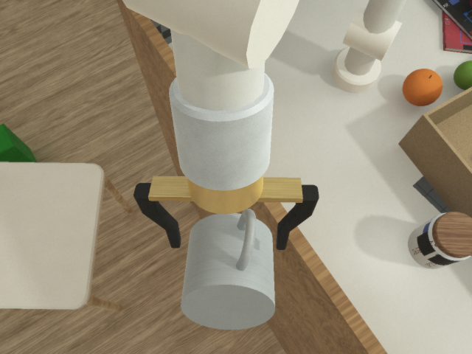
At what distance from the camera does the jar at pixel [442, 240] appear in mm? The jar at pixel [442, 240] appears at a camera distance of 676 mm.
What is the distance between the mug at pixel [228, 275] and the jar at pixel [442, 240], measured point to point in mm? The segment joining the mug at pixel [228, 275] and the jar at pixel [442, 240] has a length of 437 mm.
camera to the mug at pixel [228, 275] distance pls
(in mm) From the viewpoint of this photo, the mug at pixel [228, 275] is 389 mm away.
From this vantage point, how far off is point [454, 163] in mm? Point [454, 163] sits 734 mm from the camera.
